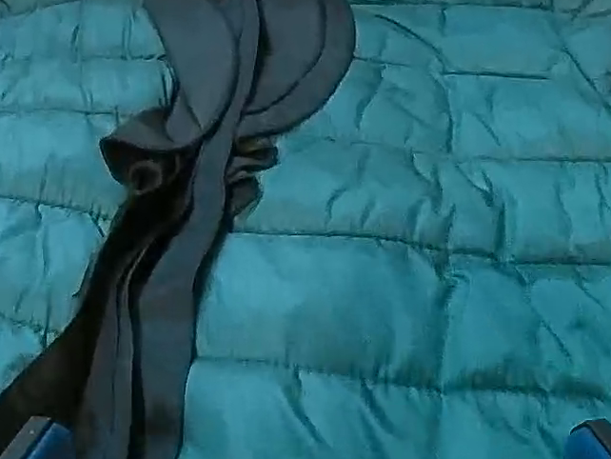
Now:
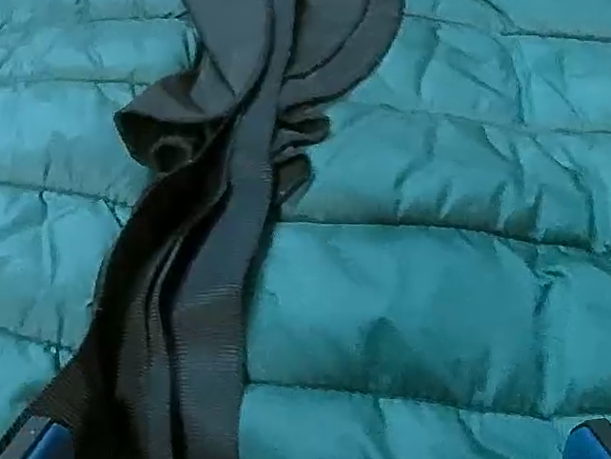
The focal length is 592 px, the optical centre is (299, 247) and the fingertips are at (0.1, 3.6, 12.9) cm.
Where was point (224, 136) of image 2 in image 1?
[190, 163]
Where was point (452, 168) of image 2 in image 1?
[377, 188]
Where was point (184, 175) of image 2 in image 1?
[155, 195]
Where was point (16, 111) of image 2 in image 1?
[18, 135]
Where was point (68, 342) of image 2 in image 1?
[55, 325]
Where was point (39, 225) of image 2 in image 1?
[34, 230]
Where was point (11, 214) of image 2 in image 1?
[11, 221]
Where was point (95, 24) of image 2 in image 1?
[87, 61]
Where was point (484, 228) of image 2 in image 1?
[401, 238]
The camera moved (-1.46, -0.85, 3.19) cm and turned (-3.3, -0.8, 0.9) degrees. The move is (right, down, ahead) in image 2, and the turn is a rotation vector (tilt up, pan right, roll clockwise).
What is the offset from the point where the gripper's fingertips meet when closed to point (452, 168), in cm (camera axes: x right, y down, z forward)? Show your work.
In image 1: (377, 188)
Lens distortion: small
Without the rotation = (377, 188) rotated by (3.3, 0.8, -0.9) degrees = (385, 152)
Disparity in x = 385 - 452 = -67 px
Pixels from centre = 385 - 299 = 86 px
Depth = (focal length · move right - pixels from centre · move ahead) / disparity = (592 · (-1.46) - 86 · 3.19) / (-67) = (-864.32 - 274.34) / (-67) = -1138.66 / (-67) = 17.0 cm
Right of the camera ≈ 4.5 cm
Down from the camera ≈ -2.4 cm
From the fingertips = (right, down, depth) - fingertips = (4.5, -2.4, 17.0) - (0.1, 3.6, 12.9) = (4.4, -6.0, 4.1) cm
Between the fingers? no
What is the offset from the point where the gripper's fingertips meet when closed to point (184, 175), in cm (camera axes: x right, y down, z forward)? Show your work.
In image 1: (155, 195)
Lens distortion: too large to triangulate
Depth by eye ≈ 15.4 cm
Right of the camera = (x - centre x) · depth / focal length = (184 - 299) · 15.4 / 592 = -3.0 cm
Down from the camera = (y - centre y) · depth / focal length = (175 - 247) · 15.4 / 592 = -1.9 cm
From the fingertips = (right, down, depth) - fingertips = (-3.0, -1.9, 15.4) - (0.1, 3.6, 12.9) = (-3.1, -5.5, 2.5) cm
Between the fingers? no
